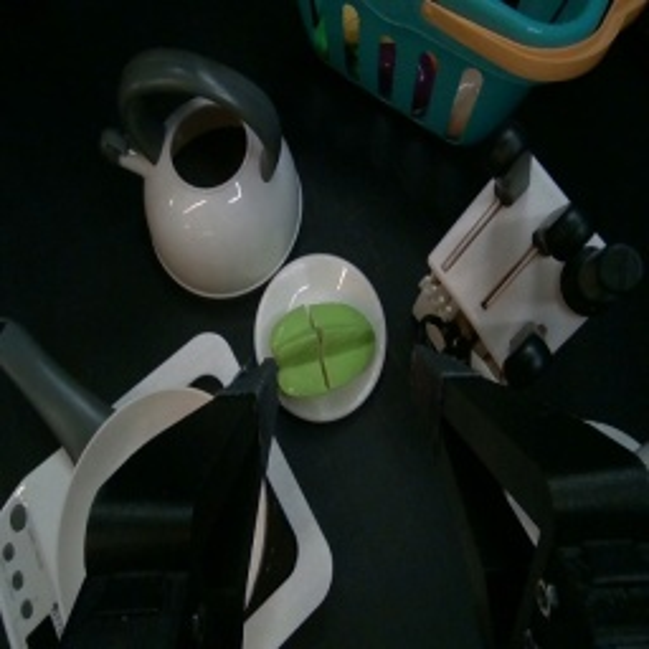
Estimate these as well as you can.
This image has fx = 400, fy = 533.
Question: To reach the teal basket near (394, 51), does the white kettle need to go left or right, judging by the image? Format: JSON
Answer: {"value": "right"}

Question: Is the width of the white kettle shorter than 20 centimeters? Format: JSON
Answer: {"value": true}

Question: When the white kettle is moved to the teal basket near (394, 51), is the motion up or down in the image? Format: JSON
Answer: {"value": "up"}

